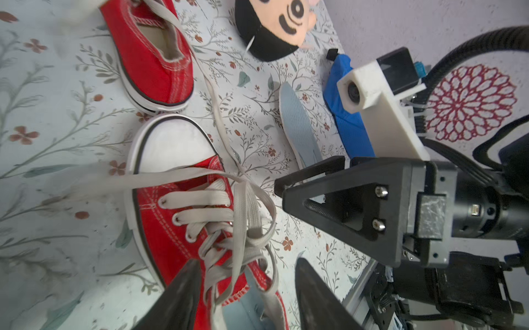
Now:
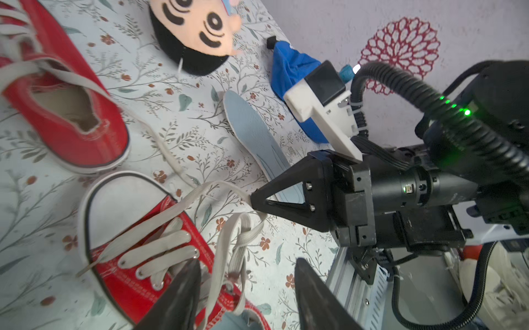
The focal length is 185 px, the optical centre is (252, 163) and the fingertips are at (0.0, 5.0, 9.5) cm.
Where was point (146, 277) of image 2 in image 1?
[182, 224]
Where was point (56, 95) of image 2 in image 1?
[142, 28]
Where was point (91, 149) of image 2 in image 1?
[166, 80]
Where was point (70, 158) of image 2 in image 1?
[142, 85]
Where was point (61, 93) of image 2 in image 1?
[145, 28]
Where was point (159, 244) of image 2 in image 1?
[203, 196]
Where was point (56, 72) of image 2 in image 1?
[152, 3]
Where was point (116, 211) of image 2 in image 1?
[171, 149]
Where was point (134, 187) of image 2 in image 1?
[191, 133]
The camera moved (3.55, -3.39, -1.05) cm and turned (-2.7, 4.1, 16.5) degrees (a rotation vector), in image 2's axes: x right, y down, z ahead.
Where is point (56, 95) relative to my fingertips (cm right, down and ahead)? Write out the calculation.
Same point in image 1: (142, 28)
Lens distortion: small, but non-square pixels can throw off triangulation
Depth by eye: about 16.0 cm
Right of the camera: about -16.9 cm
Down from the camera: about -5.5 cm
Offset = (right, down, depth) - fingertips = (-16.9, -5.5, 16.0) - (0.0, 5.0, 9.5) = (-16.9, -10.5, 6.5) cm
Between the fingers? no
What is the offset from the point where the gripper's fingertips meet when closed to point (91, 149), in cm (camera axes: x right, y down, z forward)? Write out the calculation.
Same point in image 1: (166, 80)
Lens distortion: small, but non-square pixels can throw off triangulation
Depth by eye: about 15.7 cm
Right of the camera: about -13.5 cm
Down from the camera: about -1.1 cm
Offset = (right, down, depth) - fingertips = (-13.5, -1.1, 15.7) - (0.0, 5.0, 9.5) = (-13.5, -6.1, 6.2) cm
Between the fingers? no
